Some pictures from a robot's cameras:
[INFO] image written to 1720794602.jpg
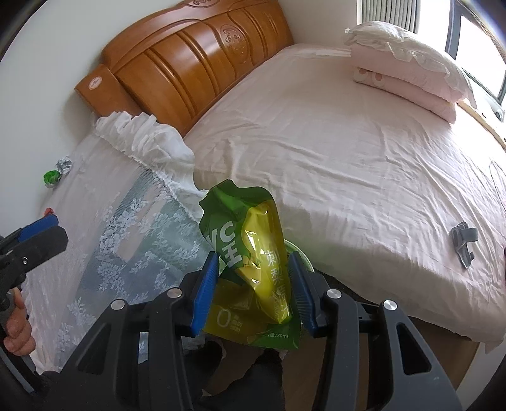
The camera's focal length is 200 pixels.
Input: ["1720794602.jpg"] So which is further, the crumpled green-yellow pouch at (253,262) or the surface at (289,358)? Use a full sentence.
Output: In terms of distance to the camera, between the crumpled green-yellow pouch at (253,262) and the surface at (289,358) the larger belongs to the surface at (289,358).
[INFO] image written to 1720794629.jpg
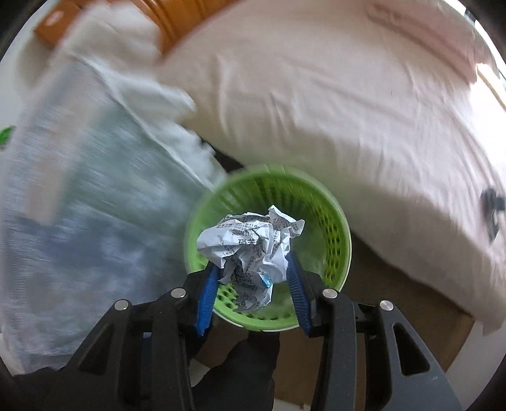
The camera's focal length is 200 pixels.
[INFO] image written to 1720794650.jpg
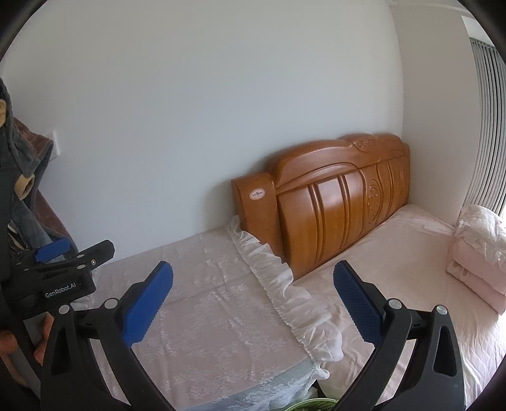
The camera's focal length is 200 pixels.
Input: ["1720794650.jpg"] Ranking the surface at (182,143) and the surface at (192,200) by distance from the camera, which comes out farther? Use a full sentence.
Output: Seen from the camera, of the surface at (182,143) and the surface at (192,200) the further one is the surface at (192,200).
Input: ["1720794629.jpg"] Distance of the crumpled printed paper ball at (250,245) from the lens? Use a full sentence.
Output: The range from the camera to the crumpled printed paper ball at (250,245) is 10.1 centimeters.
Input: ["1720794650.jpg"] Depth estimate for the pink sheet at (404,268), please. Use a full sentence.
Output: The depth of the pink sheet at (404,268) is 77.7 centimeters.
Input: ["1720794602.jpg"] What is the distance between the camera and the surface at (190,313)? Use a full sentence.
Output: The surface at (190,313) lies at roughly 6.8 centimeters from the camera.
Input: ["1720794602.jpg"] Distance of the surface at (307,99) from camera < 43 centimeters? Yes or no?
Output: no
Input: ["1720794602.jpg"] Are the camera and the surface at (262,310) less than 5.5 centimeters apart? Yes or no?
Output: no
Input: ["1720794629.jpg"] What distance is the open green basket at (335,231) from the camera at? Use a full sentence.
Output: Along the camera's viewing axis, the open green basket at (335,231) is 31.1 centimeters out.
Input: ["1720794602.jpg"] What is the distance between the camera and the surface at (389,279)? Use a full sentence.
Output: From the look of it, the surface at (389,279) is 42.6 centimeters from the camera.
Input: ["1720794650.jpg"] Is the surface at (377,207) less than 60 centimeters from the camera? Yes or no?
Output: no
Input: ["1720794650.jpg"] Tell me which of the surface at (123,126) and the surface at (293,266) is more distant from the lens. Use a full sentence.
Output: Of the surface at (123,126) and the surface at (293,266), the one with the larger depth is the surface at (293,266).
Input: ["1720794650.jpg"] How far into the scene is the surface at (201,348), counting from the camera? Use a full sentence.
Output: The camera sees the surface at (201,348) at a depth of 34.6 centimeters.
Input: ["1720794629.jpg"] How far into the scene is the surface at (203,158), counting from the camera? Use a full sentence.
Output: In camera coordinates, the surface at (203,158) has a depth of 32.3 centimeters.
